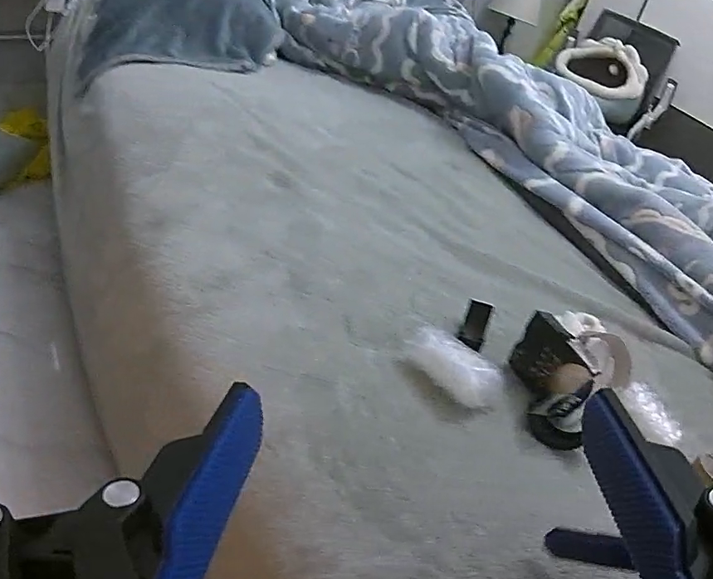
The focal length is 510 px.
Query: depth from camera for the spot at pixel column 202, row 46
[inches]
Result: That's 34.6 in.
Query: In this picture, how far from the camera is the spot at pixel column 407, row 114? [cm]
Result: It's 94.3 cm away.
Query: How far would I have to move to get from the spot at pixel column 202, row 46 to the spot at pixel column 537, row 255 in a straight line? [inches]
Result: About 29.1 in apart.
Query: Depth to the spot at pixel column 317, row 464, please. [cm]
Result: I'd say 27.7 cm.
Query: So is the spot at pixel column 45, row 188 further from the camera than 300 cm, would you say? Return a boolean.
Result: false
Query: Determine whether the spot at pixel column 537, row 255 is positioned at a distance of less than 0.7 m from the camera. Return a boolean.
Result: true
